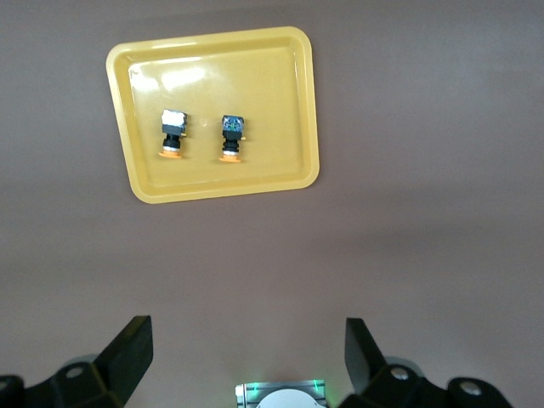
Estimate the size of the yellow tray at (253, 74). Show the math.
Actual size ≈ 33.5 cm
Opposite edges: (118, 125), (314, 105)
Size in pixels = √((314 - 118)² + (125 - 105)²) = 197 px
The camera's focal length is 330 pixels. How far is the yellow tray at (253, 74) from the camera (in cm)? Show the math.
Depth = focal length × actual size / size in pixels = 330 × 33.5 / 197 = 56.1 cm
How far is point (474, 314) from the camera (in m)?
0.686
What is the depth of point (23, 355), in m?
0.683
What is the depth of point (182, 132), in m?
0.557
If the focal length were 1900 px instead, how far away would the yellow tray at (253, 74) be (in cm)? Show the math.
Depth = focal length × actual size / size in pixels = 1900 × 33.5 / 197 = 323.1 cm
